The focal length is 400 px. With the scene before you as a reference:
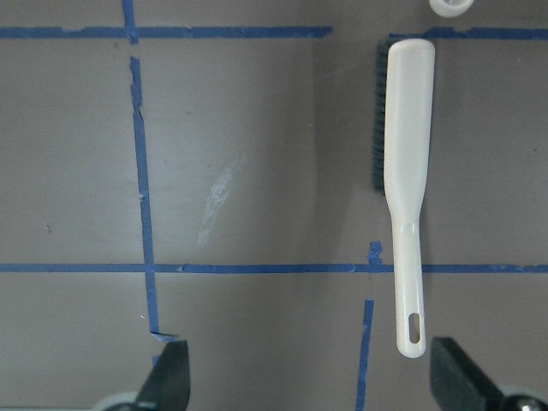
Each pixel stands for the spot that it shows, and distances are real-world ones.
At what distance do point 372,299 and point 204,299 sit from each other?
0.19 m

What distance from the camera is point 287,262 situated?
426mm

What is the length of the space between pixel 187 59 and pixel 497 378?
1.614 feet

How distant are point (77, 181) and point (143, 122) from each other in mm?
93

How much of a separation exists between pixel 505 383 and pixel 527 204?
221 mm

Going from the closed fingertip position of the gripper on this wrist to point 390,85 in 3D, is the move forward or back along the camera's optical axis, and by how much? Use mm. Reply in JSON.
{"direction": "forward", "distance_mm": 166}

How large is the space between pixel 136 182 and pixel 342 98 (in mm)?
220

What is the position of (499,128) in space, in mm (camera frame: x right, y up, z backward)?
(217, 77, -385)

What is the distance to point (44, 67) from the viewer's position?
14.59 inches

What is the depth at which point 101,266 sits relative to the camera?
0.43 m

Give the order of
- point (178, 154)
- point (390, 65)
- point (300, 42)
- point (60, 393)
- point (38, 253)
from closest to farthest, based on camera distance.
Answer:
point (390, 65), point (300, 42), point (178, 154), point (38, 253), point (60, 393)

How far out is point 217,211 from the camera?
16.14 inches

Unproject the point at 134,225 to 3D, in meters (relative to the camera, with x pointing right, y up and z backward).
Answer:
(-0.148, -0.019, -0.414)

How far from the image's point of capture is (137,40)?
364mm

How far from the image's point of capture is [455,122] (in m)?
0.38

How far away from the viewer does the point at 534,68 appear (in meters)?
0.37

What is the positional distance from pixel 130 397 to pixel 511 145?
50.7 cm

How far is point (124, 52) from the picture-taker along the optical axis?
367 mm

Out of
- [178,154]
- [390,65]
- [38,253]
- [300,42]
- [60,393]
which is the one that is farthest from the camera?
[60,393]

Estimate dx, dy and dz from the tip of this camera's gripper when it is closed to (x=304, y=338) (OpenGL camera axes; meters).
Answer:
(0.019, -0.092, -0.291)

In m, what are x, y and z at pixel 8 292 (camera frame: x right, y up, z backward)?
(-0.295, -0.094, -0.436)

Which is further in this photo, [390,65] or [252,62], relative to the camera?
[252,62]

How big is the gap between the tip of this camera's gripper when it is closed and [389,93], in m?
0.24

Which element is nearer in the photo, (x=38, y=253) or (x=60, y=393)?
(x=38, y=253)

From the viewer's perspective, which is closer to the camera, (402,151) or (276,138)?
(402,151)

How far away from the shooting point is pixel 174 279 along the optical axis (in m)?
0.43

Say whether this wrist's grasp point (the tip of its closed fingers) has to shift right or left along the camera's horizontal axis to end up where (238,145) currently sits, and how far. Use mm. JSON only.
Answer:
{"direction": "left", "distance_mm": 50}
